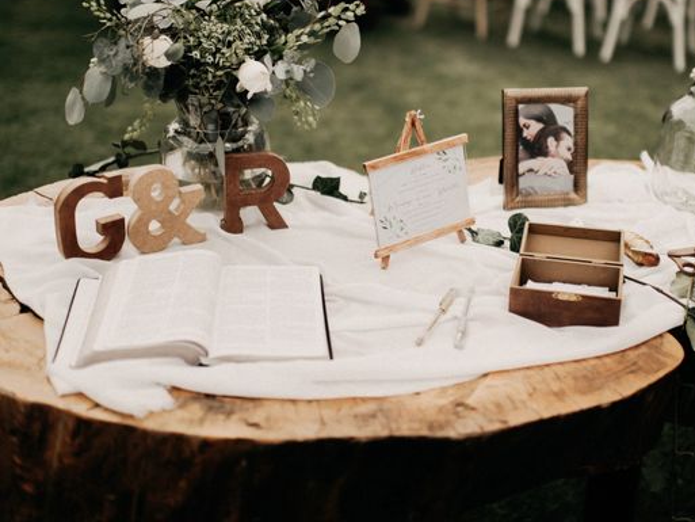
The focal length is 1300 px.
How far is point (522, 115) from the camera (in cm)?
181.2
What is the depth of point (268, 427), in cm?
140.1
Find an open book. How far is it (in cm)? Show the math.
Pixel: (195, 312)
Opposite edges: (68, 315), (323, 309)
Span in pixels = sqrt((323 - 68)**2 + (315 - 309)**2) = 255 px
True span ~ 29.6 cm
Depth = focal length * true span / span in pixels = 1300 * 29.6 / 255 = 150.9 cm
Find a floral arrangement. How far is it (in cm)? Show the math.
Pixel: (220, 34)
Opposite edges: (92, 58), (363, 10)
Span in pixels = sqrt((363 - 92)**2 + (58 - 10)**2) = 275 px
True span ~ 34.9 cm
Depth = focal length * true span / span in pixels = 1300 * 34.9 / 275 = 165.0 cm
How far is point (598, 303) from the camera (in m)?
1.55
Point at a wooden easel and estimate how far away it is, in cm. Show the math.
Pixel: (405, 147)
Opposite edges: (413, 111), (417, 243)
Span in pixels = sqrt((417 - 413)**2 + (243 - 111)**2) = 132 px
True span ~ 17.3 cm
Depth = focal length * true span / span in pixels = 1300 * 17.3 / 132 = 170.4 cm
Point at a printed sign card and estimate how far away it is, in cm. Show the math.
Pixel: (419, 195)
Opposite edges: (374, 256), (465, 134)
Span in pixels = sqrt((465 - 374)**2 + (256 - 134)**2) = 152 px
True span ~ 19.9 cm
Depth = focal length * true span / span in pixels = 1300 * 19.9 / 152 = 170.2 cm
